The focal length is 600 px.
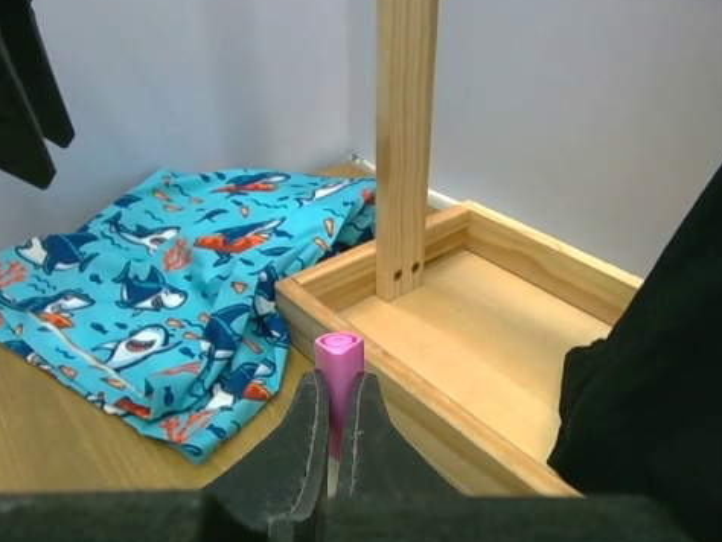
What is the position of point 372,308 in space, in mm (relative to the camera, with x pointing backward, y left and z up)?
(-540, -10, -34)

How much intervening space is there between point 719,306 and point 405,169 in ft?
0.835

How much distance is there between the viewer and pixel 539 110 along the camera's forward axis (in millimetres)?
600

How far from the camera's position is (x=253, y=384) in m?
0.447

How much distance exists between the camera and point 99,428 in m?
0.431

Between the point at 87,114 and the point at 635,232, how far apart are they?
57.1 centimetres

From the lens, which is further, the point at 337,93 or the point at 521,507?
the point at 337,93

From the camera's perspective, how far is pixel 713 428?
30.6 cm

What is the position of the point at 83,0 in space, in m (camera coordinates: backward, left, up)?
(-0.603, 0.273, 0.265)

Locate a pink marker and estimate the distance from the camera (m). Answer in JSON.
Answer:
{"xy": [337, 353], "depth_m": 0.138}

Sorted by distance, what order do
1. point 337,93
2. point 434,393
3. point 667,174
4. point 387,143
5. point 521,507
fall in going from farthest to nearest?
point 337,93 > point 667,174 > point 387,143 > point 434,393 > point 521,507

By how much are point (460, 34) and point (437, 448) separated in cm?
45.9

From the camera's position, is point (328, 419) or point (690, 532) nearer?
point (328, 419)

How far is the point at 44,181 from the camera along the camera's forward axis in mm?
303

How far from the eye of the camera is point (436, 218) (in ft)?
1.910

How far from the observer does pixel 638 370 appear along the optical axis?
325mm

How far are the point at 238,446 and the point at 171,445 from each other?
1.79 inches

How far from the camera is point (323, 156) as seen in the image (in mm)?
862
